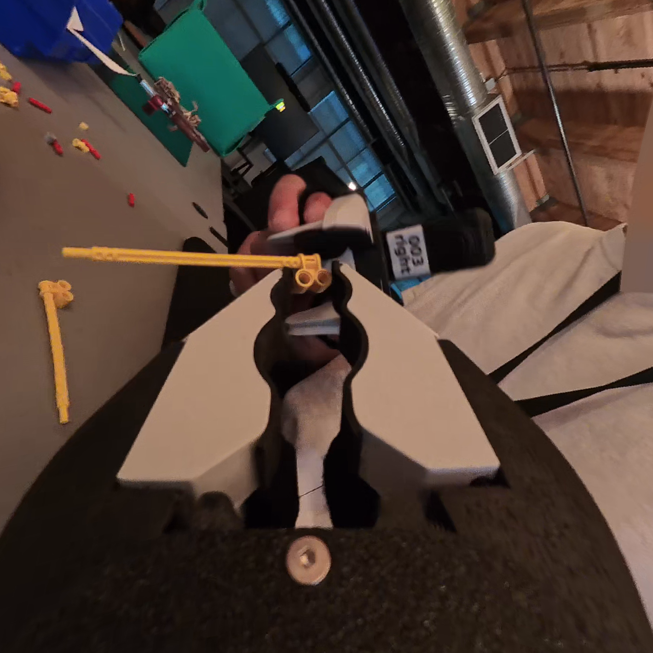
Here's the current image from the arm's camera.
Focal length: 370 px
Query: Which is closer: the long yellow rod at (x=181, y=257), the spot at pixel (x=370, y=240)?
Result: the long yellow rod at (x=181, y=257)
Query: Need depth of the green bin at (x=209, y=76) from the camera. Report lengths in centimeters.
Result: 120.0 centimeters
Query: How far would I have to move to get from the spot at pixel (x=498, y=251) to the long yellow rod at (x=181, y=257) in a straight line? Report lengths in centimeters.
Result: 37.4 centimeters
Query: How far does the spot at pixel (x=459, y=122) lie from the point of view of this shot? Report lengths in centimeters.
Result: 370.3 centimeters
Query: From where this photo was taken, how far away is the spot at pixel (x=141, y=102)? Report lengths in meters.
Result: 0.757 meters
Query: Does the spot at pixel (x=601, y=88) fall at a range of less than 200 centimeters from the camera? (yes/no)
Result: no
